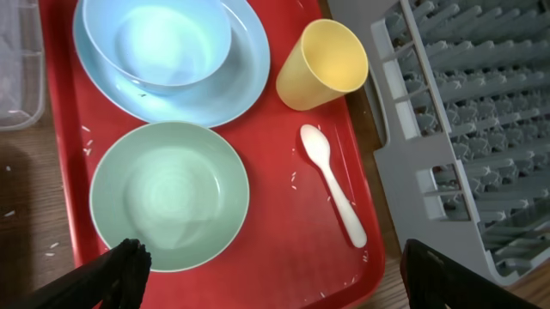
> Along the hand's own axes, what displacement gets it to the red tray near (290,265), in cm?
For the jaws to reach the red tray near (290,265), they need to travel 1.7 cm right, 16.1 cm down and 14.2 cm forward.
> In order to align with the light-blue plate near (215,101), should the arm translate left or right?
Compared with the jaws, the light-blue plate near (215,101) is off to the left.
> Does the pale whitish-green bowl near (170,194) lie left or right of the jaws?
To line up with the pale whitish-green bowl near (170,194), the gripper must shift left.
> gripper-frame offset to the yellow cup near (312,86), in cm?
Measured from the fingertips in the gripper frame, the yellow cup near (312,86) lies 3.6 cm right, 1.4 cm up and 19.9 cm forward.
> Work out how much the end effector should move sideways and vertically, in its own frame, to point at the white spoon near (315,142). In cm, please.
The in-plane displacement from the gripper axis to the white spoon near (315,142) amounts to 4.8 cm right and 5.8 cm down.
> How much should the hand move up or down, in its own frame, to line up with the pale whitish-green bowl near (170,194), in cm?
The up/down move of the end effector in its own frame that lines it up with the pale whitish-green bowl near (170,194) is 7.4 cm down.
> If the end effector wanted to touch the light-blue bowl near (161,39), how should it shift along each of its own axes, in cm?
To bring the fingertips to the light-blue bowl near (161,39), the gripper must move 11.7 cm left, 5.5 cm up and 23.7 cm forward.
